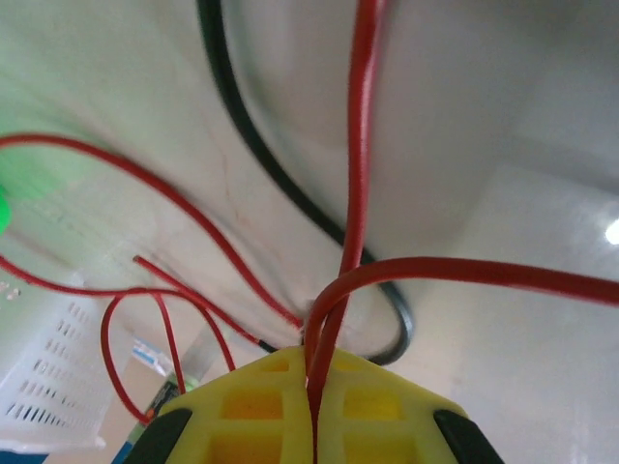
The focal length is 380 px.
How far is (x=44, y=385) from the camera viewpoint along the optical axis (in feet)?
0.851

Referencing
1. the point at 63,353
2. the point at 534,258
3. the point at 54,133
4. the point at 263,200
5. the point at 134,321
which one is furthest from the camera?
the point at 134,321

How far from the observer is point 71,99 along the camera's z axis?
90 millimetres

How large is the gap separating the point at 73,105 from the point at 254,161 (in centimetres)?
5.3

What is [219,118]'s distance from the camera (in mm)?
69

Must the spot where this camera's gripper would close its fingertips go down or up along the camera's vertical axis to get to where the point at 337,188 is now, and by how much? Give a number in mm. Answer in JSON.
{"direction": "up", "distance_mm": 41}

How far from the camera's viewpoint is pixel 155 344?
42.0 cm

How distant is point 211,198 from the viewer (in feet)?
0.299

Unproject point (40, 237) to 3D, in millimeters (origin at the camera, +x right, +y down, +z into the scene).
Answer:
(-172, 3, 242)

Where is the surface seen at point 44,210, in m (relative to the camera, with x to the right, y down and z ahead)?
(-0.130, -0.011, 0.185)

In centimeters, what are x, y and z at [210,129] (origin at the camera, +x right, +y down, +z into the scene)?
(-1.9, -2.0, 7.3)

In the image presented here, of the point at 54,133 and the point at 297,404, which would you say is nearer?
the point at 297,404

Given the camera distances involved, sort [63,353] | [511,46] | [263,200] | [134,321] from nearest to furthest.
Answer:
[511,46] → [263,200] → [63,353] → [134,321]

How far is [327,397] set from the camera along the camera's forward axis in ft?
0.222

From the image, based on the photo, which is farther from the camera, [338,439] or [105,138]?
[105,138]

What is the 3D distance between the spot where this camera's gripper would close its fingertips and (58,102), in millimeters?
92

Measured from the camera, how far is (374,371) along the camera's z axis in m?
0.078

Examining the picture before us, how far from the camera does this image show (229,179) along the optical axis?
8.2cm

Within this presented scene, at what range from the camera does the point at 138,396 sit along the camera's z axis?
0.743 meters

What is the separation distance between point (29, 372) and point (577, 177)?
1.001ft

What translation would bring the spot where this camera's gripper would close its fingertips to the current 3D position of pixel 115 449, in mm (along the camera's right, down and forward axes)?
(-362, 374, 612)

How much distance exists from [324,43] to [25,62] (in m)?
0.079

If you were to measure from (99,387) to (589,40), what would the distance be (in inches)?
16.35

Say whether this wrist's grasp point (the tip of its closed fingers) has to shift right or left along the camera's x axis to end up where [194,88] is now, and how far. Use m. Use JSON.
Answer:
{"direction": "left", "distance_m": 0.021}

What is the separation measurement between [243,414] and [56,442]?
30.4 cm

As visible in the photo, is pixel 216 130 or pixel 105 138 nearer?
pixel 216 130

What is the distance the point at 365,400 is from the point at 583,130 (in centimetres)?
5.7
